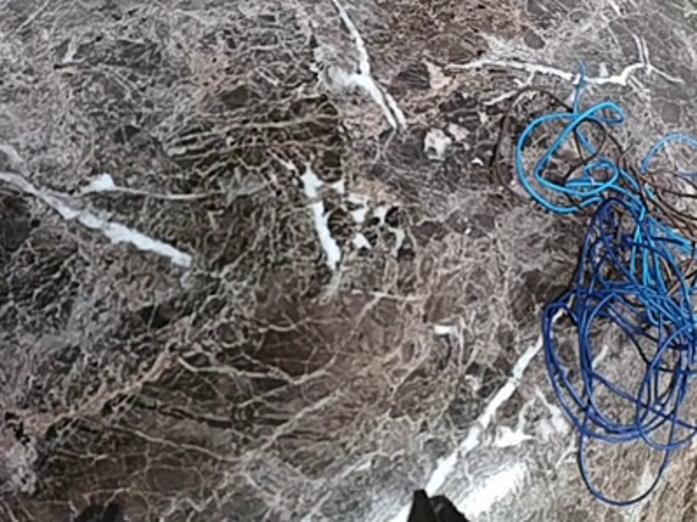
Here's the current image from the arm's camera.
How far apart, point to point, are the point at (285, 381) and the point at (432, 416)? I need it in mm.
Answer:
My estimate is 61 millimetres.
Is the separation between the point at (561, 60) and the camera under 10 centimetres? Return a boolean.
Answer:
False
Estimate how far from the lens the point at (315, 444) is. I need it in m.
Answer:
Approximately 0.204 metres.
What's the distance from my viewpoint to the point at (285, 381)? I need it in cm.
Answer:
20.5 centimetres or so.
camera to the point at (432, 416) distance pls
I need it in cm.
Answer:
22.6 centimetres from the camera.
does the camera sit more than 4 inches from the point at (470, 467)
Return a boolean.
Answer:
True
